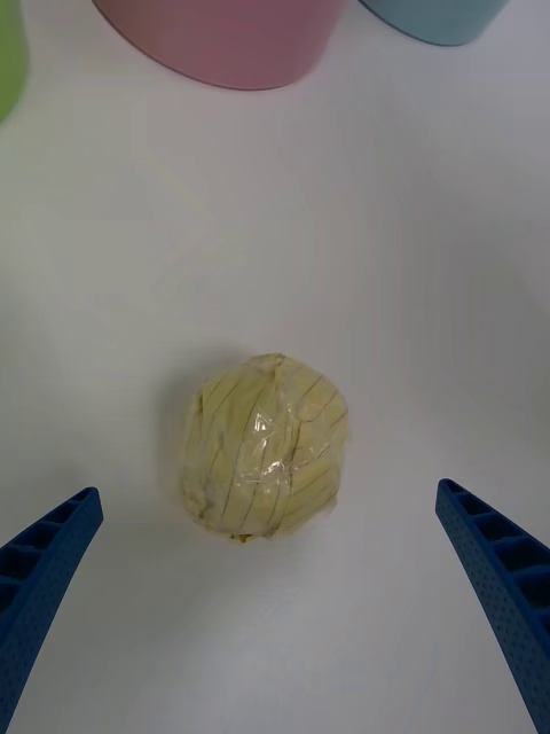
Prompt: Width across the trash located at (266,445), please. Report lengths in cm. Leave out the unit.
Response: 5.8

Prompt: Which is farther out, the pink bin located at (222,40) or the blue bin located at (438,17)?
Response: blue bin

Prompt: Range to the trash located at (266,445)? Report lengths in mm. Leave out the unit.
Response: 142

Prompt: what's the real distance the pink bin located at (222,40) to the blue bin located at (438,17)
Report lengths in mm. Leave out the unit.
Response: 174

